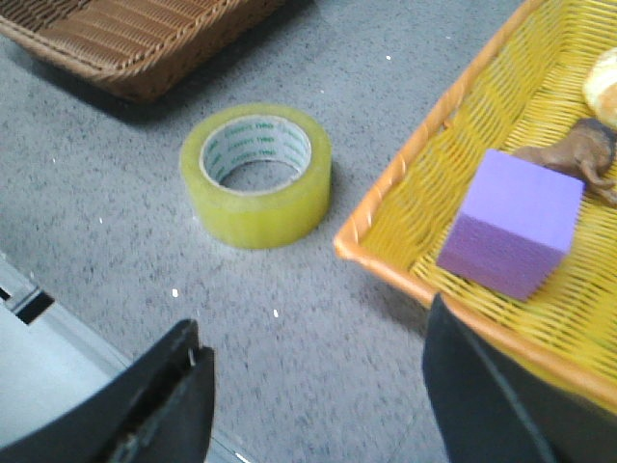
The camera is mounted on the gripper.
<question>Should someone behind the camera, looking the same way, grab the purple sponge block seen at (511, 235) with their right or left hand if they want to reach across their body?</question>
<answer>Left</answer>
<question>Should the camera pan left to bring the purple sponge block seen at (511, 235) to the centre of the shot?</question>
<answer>No</answer>
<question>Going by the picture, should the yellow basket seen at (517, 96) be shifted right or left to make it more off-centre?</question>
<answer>Right</answer>
